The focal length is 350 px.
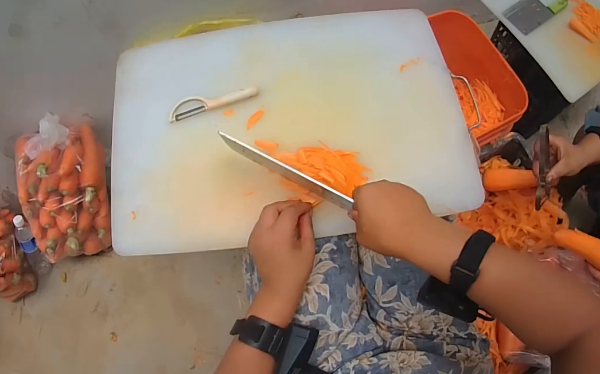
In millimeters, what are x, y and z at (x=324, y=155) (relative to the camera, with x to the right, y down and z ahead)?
(34, -43, 477)

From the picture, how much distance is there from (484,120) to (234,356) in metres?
0.71

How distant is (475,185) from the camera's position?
483 millimetres

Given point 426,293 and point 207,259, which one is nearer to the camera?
point 426,293

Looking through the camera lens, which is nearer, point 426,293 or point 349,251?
point 426,293

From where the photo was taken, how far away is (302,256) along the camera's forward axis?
0.42m

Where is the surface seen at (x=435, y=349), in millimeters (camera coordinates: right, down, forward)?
(185, 218, 413)

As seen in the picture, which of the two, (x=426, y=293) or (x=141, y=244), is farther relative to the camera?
(x=141, y=244)

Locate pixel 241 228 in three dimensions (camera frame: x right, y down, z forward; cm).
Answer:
(-7.7, 5.6, 46.7)

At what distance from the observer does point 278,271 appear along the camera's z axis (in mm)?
405

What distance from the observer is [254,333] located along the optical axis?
0.38 metres

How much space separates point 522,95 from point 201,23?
2.387 feet

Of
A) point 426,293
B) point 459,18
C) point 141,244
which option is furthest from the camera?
point 459,18

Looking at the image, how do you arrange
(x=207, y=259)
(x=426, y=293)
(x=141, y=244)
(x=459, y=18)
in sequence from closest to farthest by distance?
(x=426, y=293)
(x=141, y=244)
(x=459, y=18)
(x=207, y=259)

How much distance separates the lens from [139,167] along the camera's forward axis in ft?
1.59

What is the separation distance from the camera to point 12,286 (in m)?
0.69

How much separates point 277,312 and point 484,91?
0.69 m

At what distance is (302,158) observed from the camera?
48.3 cm

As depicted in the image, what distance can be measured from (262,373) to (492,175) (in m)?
0.59

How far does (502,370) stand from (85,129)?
1126 millimetres

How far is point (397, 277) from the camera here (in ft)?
1.55

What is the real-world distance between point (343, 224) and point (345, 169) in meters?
0.07

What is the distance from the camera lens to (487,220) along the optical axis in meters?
0.67
